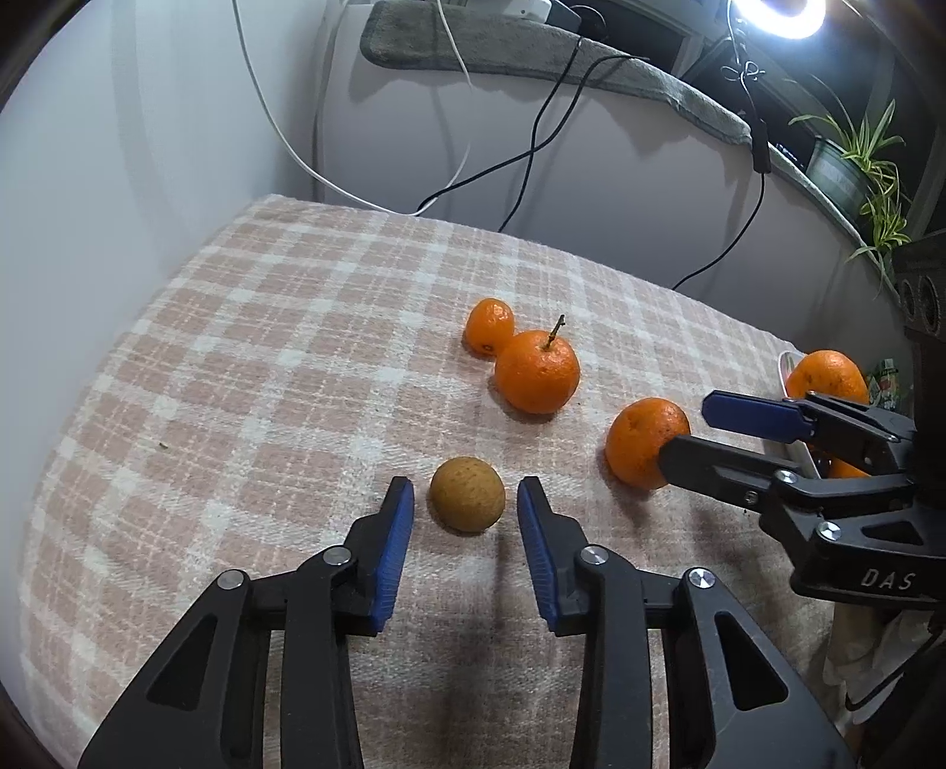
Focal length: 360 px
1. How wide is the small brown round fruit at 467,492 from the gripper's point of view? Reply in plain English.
It measures about 2.5 centimeters.
